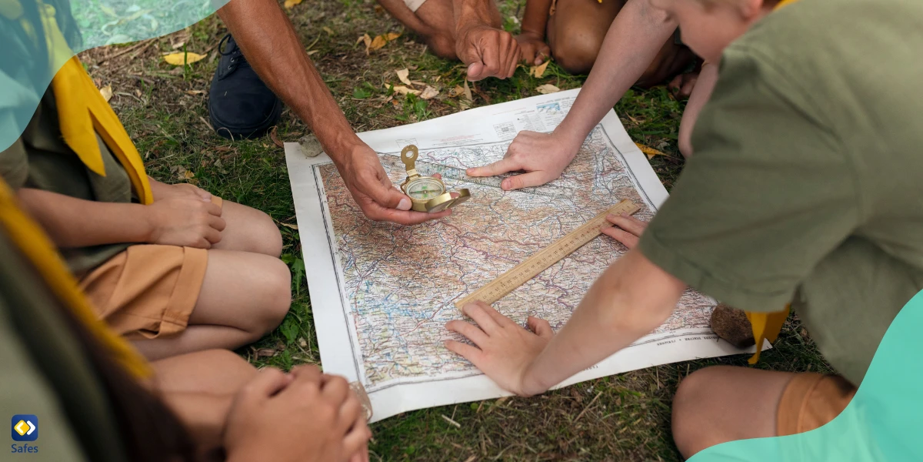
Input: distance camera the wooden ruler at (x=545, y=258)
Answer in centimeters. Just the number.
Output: 104.8
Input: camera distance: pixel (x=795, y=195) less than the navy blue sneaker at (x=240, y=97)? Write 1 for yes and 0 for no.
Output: 1
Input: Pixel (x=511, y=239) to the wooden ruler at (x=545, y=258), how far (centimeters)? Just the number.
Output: 5.3
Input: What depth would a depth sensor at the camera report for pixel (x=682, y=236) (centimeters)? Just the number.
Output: 65.5
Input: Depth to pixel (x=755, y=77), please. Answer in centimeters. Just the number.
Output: 62.4
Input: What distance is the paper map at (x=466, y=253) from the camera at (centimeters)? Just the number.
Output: 105.2
